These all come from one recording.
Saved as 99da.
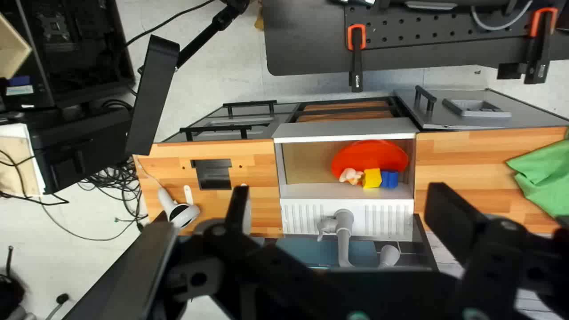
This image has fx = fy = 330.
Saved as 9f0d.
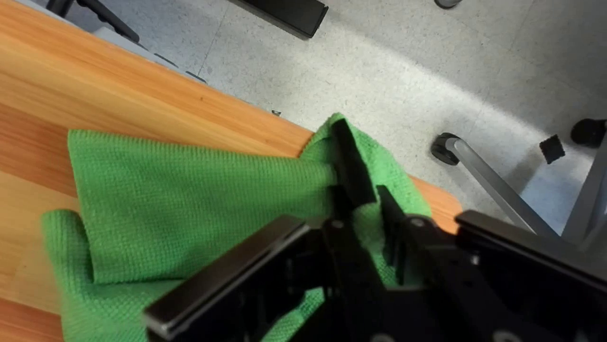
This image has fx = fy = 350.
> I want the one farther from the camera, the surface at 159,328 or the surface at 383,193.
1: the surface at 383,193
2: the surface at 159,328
1
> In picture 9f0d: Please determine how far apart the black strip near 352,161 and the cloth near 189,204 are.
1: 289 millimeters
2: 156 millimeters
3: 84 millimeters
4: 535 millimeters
3
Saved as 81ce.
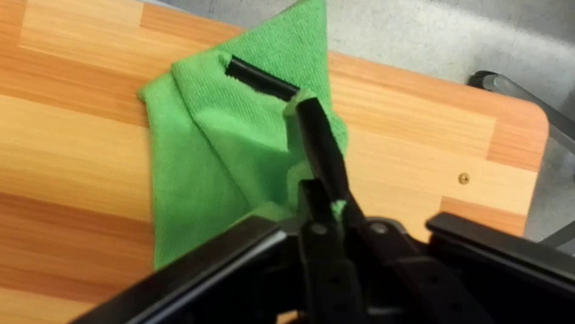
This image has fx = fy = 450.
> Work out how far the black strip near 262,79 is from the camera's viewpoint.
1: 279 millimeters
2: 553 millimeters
1
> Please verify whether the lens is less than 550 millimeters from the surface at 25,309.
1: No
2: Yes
2
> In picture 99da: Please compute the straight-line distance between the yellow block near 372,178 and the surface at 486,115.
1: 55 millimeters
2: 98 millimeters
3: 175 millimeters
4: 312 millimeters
4
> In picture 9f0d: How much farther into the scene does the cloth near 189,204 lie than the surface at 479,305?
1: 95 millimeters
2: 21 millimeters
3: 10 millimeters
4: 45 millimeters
1
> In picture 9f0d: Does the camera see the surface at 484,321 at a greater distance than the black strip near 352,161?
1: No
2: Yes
1
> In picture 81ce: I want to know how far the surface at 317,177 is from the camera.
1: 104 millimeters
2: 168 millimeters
2
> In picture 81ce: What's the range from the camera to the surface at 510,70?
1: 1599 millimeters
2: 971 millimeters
2
